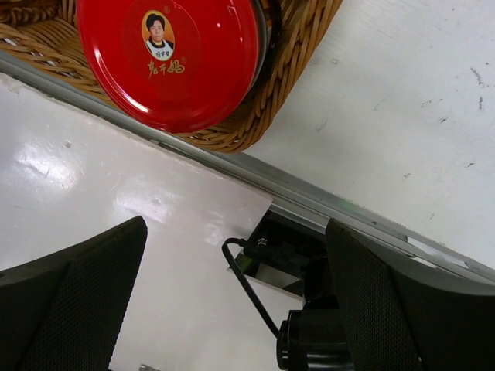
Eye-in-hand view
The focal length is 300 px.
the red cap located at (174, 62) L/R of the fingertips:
left
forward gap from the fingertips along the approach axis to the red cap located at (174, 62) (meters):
0.020
